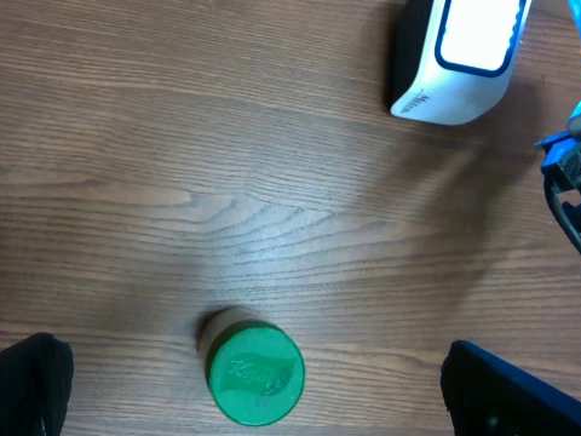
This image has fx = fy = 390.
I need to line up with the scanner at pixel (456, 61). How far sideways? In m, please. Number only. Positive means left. -0.173
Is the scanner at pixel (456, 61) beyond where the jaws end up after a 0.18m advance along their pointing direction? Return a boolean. True
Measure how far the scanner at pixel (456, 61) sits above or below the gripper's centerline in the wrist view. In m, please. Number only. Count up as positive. 0.047
